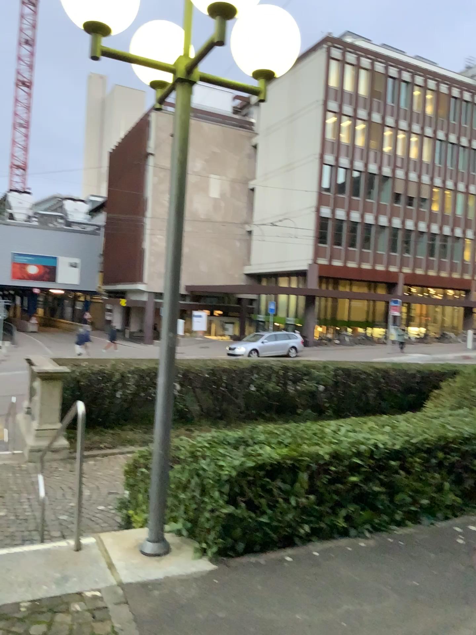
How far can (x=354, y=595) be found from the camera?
3.20m

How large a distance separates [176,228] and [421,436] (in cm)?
278

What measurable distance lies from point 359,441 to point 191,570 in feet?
5.70

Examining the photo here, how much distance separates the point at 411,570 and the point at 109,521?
219 cm

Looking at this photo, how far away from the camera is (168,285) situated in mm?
3422

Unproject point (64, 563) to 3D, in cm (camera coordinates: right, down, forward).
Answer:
(-108, 158, 330)

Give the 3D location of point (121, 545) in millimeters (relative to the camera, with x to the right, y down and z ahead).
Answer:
(-785, 1597, 3584)

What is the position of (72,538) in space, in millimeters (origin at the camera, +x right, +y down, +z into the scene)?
(-1143, 1575, 3652)

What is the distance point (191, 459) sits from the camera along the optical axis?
13.8ft

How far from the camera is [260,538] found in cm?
363

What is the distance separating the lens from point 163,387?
136 inches

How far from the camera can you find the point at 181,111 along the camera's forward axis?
140 inches

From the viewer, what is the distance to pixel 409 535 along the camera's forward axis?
4125 millimetres

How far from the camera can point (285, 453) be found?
3957mm

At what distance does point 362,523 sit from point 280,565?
0.90 m

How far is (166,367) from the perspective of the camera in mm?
3500
